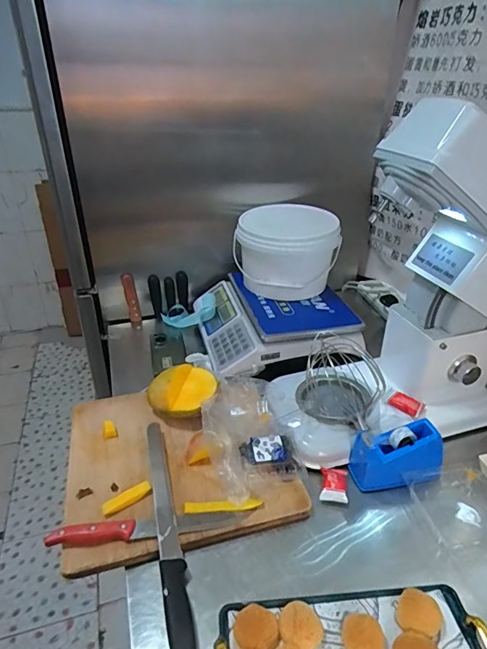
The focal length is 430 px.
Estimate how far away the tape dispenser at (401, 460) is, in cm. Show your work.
Edges: (347, 467), (443, 447)
Actual size ≈ 15.7 cm
Size in the image = √((443 - 347)² + (467 - 447)²) = 98 px
Depth = focal length · actual size / size in the image = 430 · 15.7 / 98 = 68.9 cm
